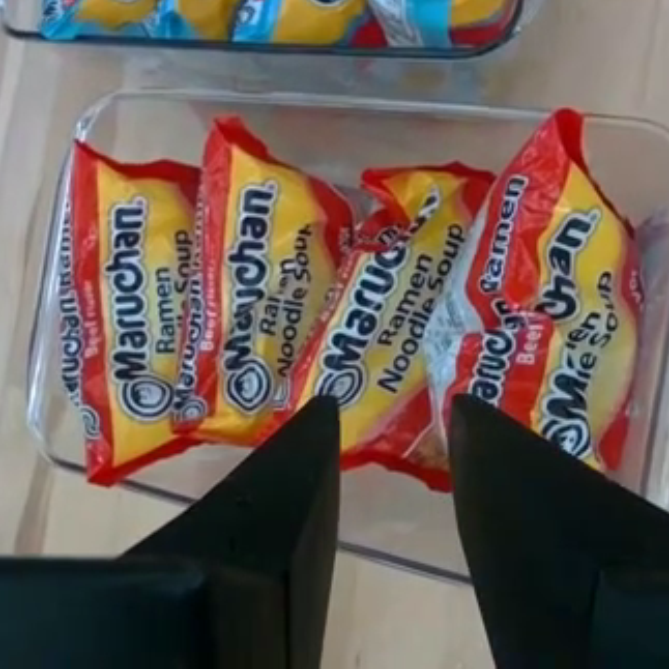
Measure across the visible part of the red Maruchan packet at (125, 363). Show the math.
Physical span: about 12.5 cm
Edge pixels: (124, 475), (129, 165)
Span in the image = sqrt((129 - 124)^2 + (475 - 165)^2) = 310 px
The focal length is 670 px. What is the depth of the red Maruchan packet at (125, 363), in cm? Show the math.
Distance from the camera = focal length * physical span / span in the image = 670 * 12.5 / 310 = 27.0 cm
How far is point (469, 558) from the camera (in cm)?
9.3
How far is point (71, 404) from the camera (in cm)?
27.2
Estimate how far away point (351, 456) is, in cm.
26.1
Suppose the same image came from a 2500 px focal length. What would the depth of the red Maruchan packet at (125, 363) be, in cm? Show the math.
Distance from the camera = focal length * physical span / span in the image = 2500 * 12.5 / 310 = 100.8 cm
